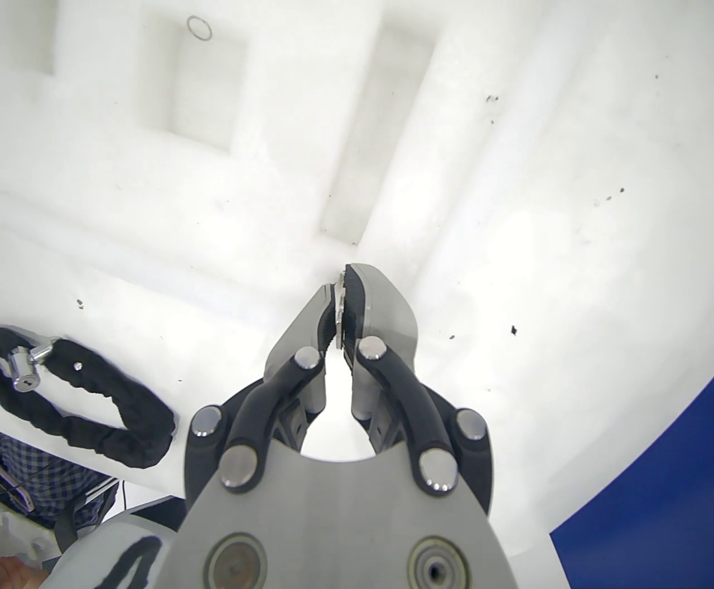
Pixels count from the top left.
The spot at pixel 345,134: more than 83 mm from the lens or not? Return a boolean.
True
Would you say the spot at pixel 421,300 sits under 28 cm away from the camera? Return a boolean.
True
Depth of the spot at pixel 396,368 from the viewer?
It's about 8.2 cm away.
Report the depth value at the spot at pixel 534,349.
Roughly 19.7 cm.
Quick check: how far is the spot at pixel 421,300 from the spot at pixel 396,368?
About 10.5 cm.
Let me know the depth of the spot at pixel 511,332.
The spot at pixel 511,332 sits about 19.2 cm away.
